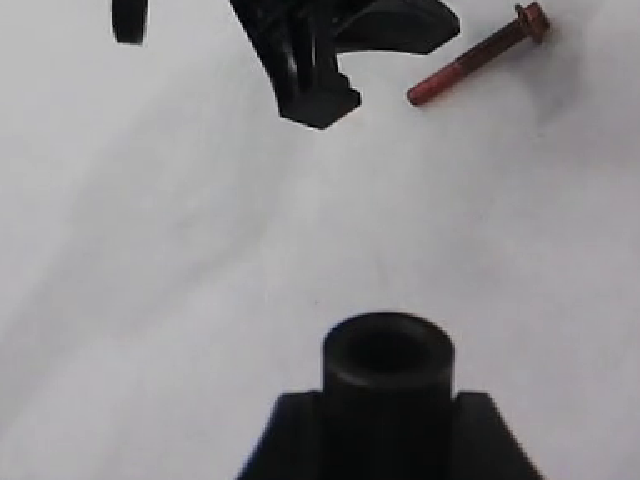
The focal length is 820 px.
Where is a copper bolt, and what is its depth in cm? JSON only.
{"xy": [530, 25], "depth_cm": 36.4}
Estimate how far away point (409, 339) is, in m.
0.11
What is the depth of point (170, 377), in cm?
41.0
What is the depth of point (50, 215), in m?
0.48
